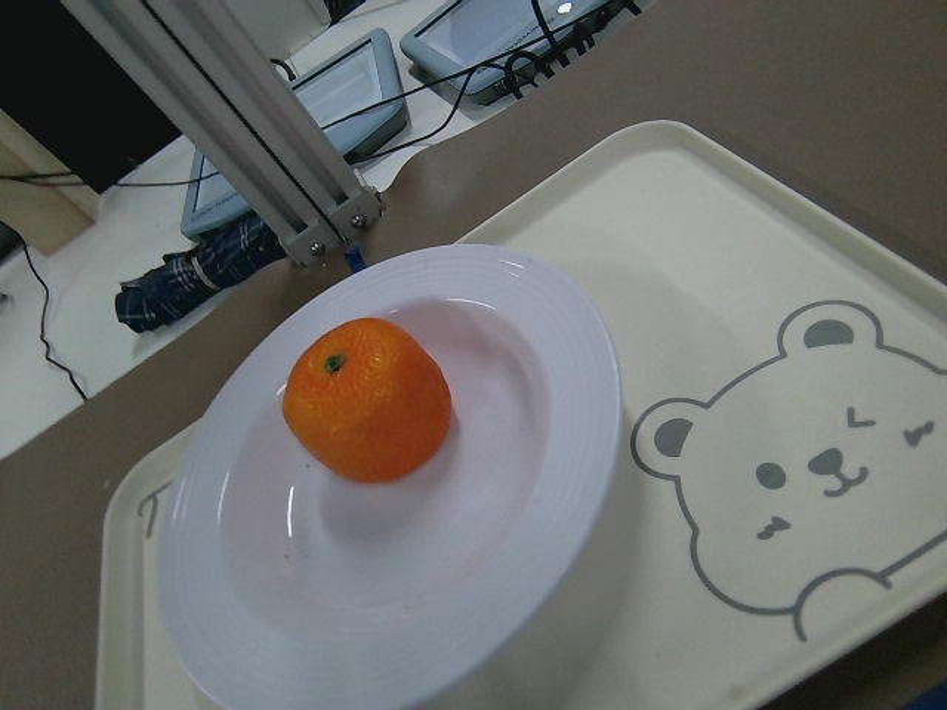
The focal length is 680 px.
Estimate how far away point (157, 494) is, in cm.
38.6
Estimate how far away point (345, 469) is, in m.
0.30
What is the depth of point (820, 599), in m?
0.21
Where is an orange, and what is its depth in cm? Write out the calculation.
Location: (366, 398)
Edges: (311, 345), (425, 459)
Span in the image = √((425 - 311)² + (459 - 345)²) = 161 px
Real span ≈ 7.3 cm
Depth = focal length · real span / span in the image = 680 · 7.3 / 161 = 30.8 cm
